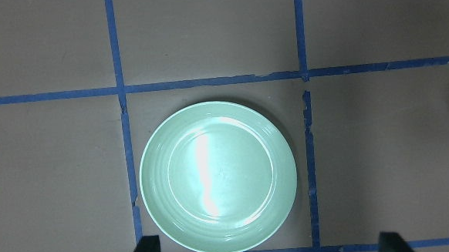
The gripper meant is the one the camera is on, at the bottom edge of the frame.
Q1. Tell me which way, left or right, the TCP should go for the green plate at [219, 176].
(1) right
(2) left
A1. 2

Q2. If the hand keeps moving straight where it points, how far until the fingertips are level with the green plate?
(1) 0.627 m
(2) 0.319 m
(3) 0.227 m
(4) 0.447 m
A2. 2

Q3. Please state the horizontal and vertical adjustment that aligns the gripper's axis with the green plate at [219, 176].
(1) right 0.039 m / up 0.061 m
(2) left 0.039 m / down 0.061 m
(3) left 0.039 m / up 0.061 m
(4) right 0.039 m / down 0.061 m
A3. 2

